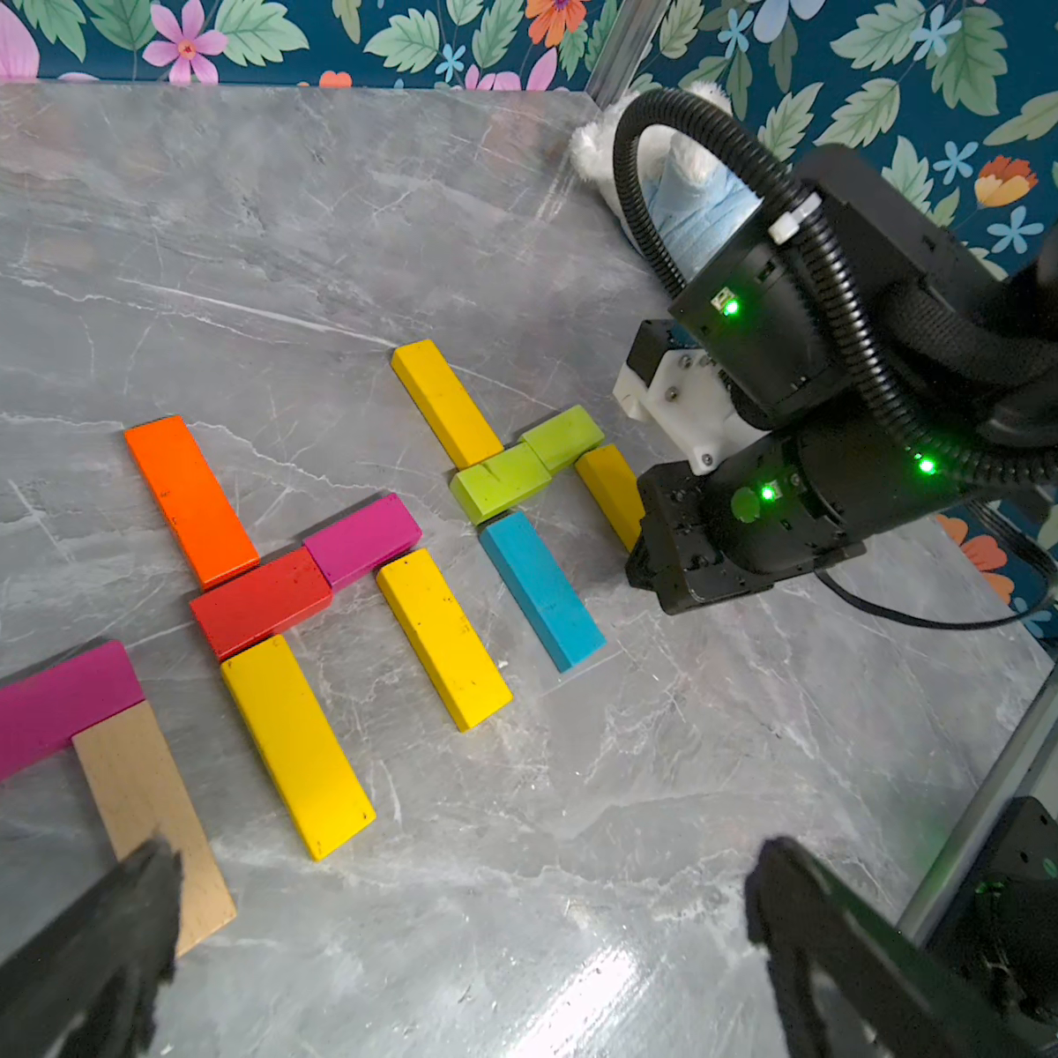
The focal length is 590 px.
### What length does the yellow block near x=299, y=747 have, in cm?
A ruler laid along the yellow block near x=299, y=747 would read about 9.0 centimeters.

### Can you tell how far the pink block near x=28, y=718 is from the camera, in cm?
From where the picture was taken, the pink block near x=28, y=718 is about 23.4 centimeters away.

